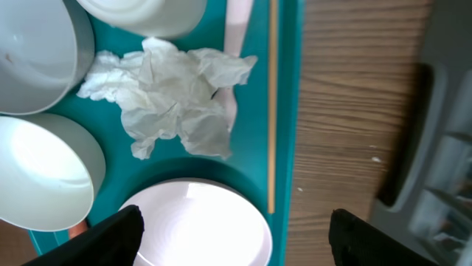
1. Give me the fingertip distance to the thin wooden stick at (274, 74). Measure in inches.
6.0 in.
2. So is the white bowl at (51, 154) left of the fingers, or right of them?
Left.
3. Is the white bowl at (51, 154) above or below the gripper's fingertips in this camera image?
Above.
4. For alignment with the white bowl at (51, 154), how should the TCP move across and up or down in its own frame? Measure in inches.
Left by 7.7 in, down by 2.3 in.
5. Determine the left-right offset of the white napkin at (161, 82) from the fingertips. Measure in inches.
Left by 2.3 in.
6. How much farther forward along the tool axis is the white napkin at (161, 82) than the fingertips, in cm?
11.5 cm.
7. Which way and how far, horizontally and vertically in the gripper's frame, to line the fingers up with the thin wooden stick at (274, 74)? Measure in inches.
Right by 1.4 in, up by 1.0 in.
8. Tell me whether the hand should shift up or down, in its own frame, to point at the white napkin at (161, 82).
Up.
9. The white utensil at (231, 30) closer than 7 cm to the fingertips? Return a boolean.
False
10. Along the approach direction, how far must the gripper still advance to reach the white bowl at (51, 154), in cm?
14.4 cm.
